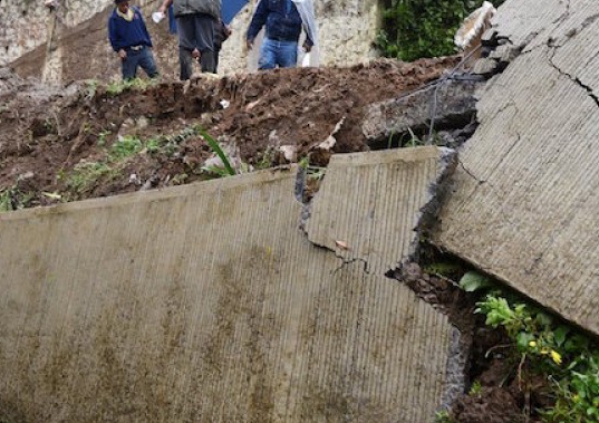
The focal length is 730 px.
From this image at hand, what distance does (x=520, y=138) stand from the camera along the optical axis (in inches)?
105

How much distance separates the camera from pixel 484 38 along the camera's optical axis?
10.7 ft

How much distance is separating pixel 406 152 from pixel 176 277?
112 cm

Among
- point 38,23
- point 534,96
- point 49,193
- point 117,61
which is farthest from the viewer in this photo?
point 38,23

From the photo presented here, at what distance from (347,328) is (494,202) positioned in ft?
2.19

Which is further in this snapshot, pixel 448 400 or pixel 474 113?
pixel 474 113

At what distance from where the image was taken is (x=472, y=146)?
9.01 ft

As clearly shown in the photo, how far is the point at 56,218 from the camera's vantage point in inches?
149

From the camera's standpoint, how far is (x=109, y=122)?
544cm

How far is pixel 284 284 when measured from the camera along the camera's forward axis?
2762mm

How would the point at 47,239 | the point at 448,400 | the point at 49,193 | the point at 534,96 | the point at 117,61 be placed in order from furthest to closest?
1. the point at 117,61
2. the point at 49,193
3. the point at 47,239
4. the point at 534,96
5. the point at 448,400

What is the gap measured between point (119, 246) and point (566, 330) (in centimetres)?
207

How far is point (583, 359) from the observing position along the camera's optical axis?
2.10 meters

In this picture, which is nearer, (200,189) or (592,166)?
(592,166)

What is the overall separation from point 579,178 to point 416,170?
56 cm

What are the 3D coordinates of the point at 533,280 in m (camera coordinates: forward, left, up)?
(2.26, -0.72, -0.21)

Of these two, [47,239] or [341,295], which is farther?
[47,239]

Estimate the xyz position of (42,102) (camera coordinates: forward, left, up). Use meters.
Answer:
(6.67, 2.33, 0.99)

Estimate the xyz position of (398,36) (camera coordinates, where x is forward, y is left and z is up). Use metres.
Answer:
(8.17, -1.11, 1.96)

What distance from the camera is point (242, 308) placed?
284cm

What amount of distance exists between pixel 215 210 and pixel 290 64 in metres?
3.33

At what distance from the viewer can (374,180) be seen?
2738mm

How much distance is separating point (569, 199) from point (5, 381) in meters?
2.80
